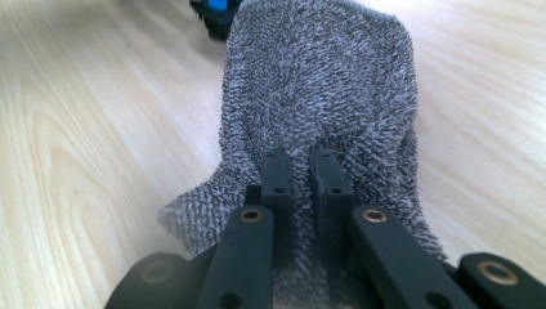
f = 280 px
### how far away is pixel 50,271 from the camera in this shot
14.0 cm

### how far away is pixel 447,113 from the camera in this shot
15.8 cm

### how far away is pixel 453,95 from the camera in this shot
16.3 cm

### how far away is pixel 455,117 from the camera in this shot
15.6 cm

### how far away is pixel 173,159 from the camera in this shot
16.4 cm

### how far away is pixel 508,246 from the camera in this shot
12.2 cm

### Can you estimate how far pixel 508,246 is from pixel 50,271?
21.6 cm

